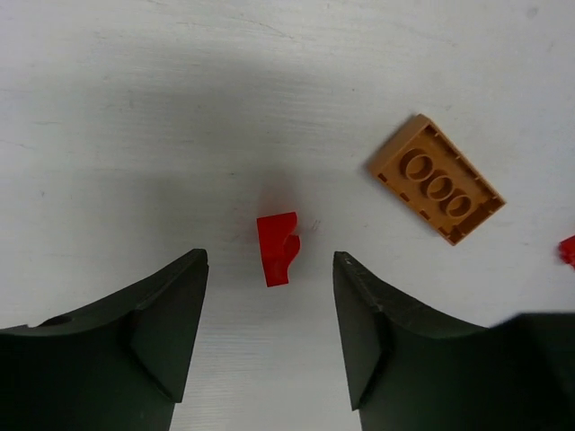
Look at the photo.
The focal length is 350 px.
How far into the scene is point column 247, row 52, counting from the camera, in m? 0.13
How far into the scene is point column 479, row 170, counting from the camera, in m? 0.17
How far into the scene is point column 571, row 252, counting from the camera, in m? 0.20
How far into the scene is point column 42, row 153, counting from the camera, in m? 0.14
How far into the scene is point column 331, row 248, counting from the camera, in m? 0.18
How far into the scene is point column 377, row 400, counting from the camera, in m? 0.08
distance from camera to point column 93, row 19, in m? 0.12
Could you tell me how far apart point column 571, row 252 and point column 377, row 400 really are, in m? 0.19
